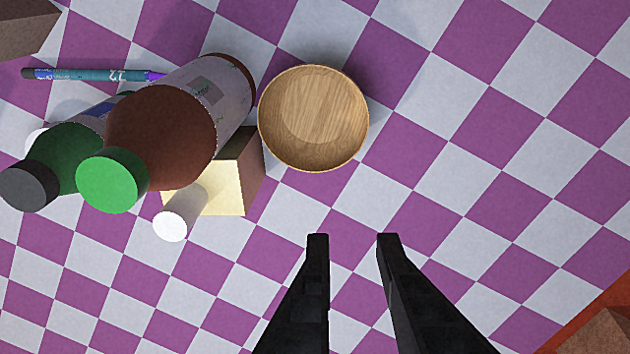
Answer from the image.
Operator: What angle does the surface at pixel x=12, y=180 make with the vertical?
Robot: 90 deg.
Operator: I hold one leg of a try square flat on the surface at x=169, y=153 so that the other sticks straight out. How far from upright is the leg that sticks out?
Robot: 64 deg.
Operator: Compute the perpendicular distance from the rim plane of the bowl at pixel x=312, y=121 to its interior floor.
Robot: 1.2 inches.
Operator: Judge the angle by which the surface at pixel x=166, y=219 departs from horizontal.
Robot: 0 deg.
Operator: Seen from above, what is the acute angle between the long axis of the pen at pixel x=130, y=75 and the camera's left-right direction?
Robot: 0 deg.
